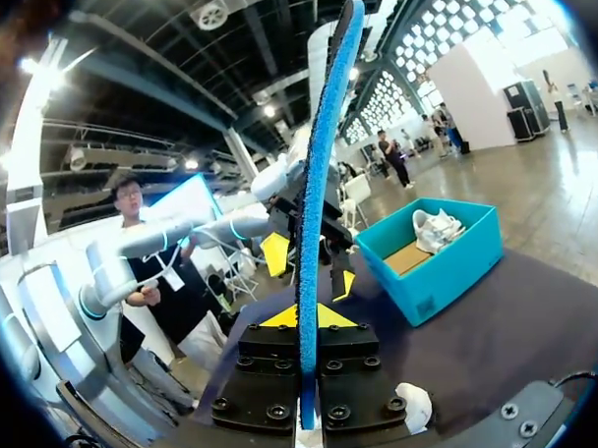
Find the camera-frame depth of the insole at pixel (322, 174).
0.06 m.

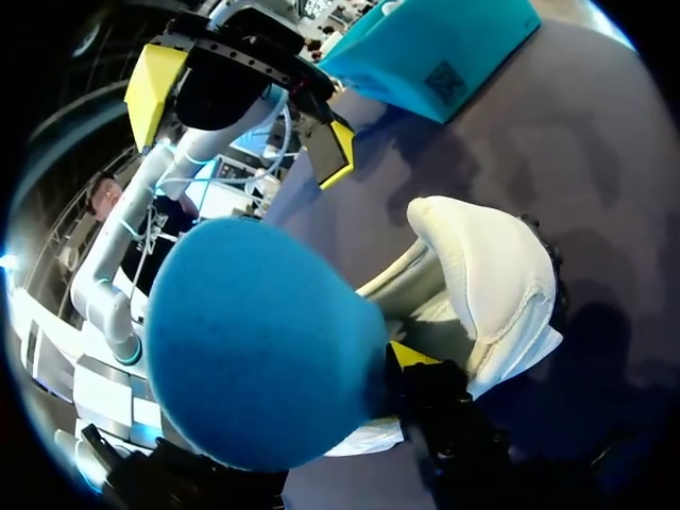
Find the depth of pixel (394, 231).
0.24 m.

